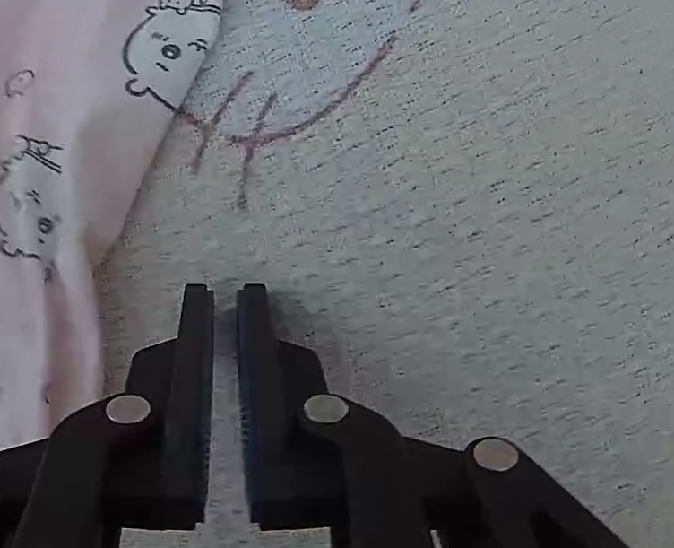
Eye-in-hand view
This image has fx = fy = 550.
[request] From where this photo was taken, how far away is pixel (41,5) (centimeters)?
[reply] 14.2
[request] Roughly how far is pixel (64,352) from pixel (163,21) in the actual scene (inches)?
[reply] 3.7
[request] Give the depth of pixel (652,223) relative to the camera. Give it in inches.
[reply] 4.6
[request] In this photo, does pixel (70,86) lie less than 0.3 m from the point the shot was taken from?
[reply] yep
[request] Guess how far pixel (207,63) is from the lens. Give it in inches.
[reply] 5.2
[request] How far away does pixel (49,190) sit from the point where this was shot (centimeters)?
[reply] 13.3
